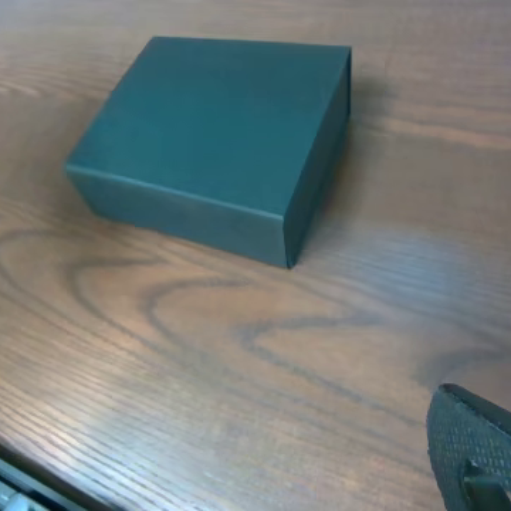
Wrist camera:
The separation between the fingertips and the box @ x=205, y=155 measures 29 cm.
